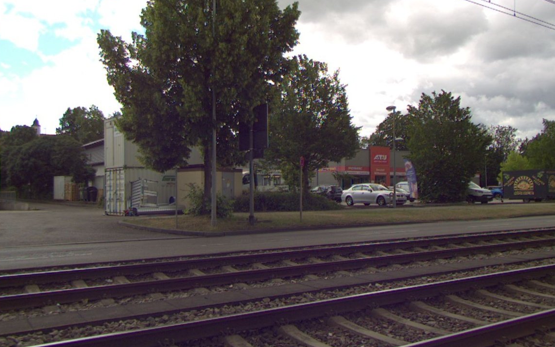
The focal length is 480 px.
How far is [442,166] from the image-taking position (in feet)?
116

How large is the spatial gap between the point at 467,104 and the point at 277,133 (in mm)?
13916

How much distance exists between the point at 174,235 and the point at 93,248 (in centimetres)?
424

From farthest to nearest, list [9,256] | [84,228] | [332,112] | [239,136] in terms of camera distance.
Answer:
[332,112] → [239,136] → [84,228] → [9,256]

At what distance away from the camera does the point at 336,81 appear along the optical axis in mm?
28666

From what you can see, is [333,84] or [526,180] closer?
[333,84]

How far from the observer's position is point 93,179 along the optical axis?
151ft

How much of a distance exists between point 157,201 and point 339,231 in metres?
13.4

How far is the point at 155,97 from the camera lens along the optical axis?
16864 mm

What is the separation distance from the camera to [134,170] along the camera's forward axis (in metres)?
25.8

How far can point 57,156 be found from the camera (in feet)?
144

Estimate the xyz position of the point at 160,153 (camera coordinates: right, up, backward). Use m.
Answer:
(-4.49, 0.74, -17.88)

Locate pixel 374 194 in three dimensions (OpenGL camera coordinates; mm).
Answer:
(6197, -1330, -31629)

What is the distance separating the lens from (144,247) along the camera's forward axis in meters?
12.0

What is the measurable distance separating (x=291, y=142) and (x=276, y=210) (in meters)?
5.15

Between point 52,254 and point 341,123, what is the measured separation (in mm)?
20758

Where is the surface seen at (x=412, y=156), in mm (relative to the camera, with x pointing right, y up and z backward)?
(10257, 1276, -37912)

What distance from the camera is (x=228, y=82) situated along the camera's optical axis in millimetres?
17585

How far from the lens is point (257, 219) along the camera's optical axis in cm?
1895

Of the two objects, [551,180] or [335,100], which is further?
[551,180]

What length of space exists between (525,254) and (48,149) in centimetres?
5176

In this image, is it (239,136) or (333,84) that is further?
(333,84)

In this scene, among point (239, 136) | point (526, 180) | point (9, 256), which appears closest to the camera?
point (9, 256)
